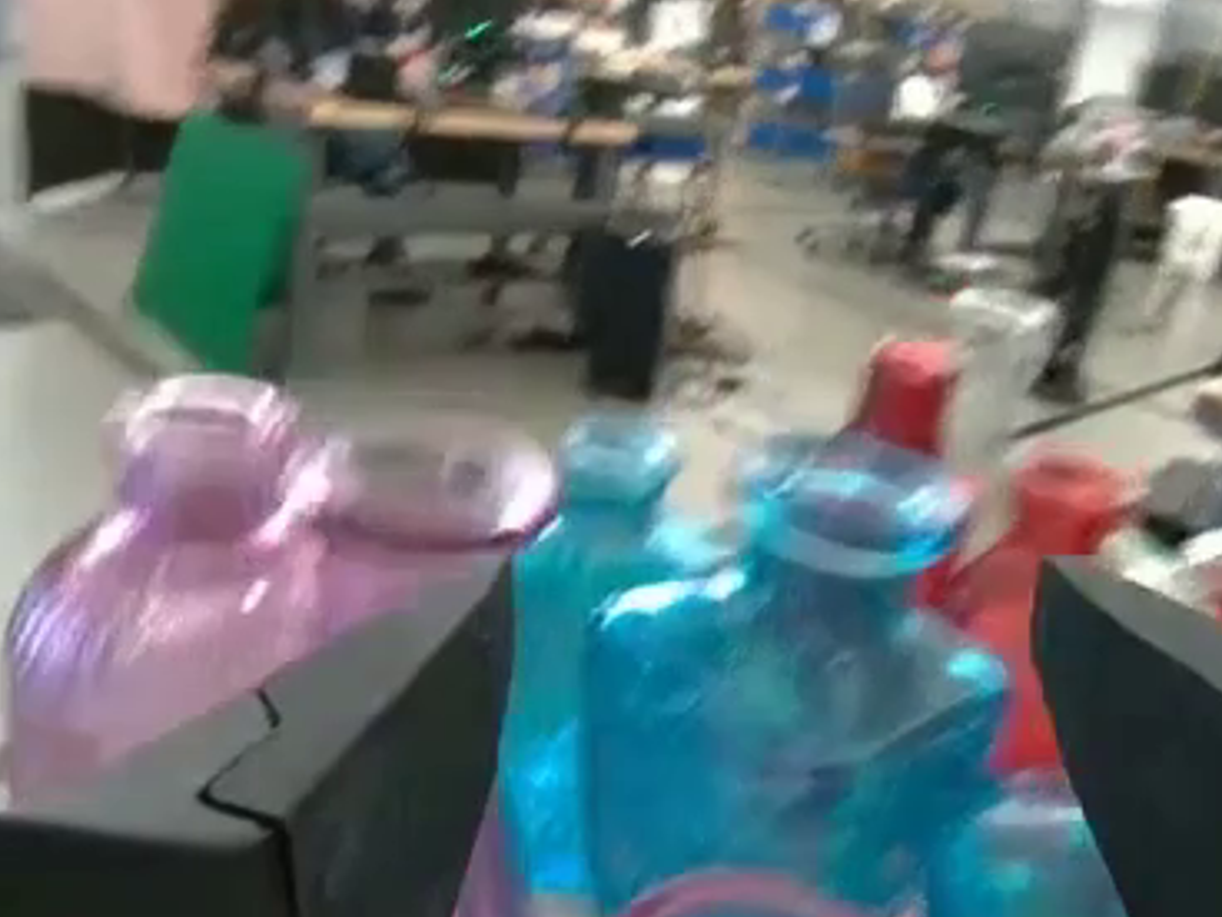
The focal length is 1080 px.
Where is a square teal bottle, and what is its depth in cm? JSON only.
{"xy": [791, 712], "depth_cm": 19.3}
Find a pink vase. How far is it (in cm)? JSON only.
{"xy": [436, 486], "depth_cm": 13.7}
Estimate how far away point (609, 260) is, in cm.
346.3
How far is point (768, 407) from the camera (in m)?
3.437
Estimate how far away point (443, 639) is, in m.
0.085
